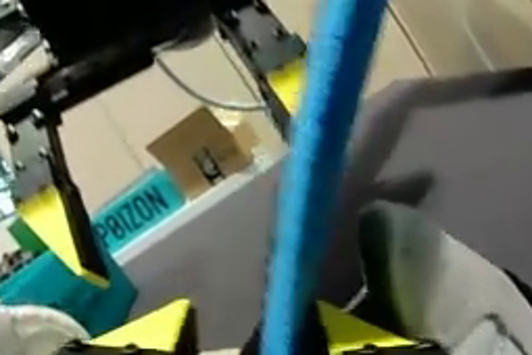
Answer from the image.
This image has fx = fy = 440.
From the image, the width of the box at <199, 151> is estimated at 0.265 m.
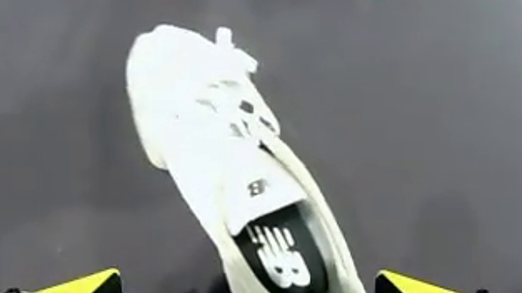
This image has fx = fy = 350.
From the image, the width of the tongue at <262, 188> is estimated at 0.043 m.
